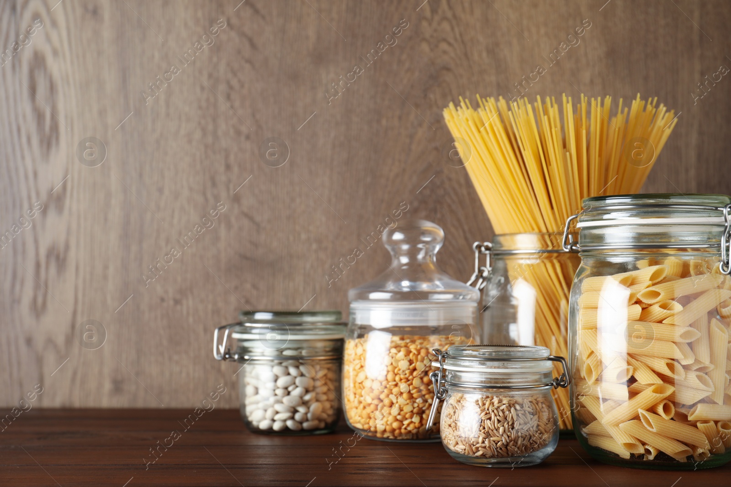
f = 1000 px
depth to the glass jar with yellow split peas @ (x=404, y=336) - 0.711 meters
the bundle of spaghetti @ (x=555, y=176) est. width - 0.130 meters
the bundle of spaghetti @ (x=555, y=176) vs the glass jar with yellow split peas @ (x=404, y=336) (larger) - the bundle of spaghetti
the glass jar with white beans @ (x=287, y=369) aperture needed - 0.084 meters
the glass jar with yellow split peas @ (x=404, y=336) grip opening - 0.092 meters
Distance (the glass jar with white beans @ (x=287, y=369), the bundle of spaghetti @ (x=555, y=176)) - 0.245 meters
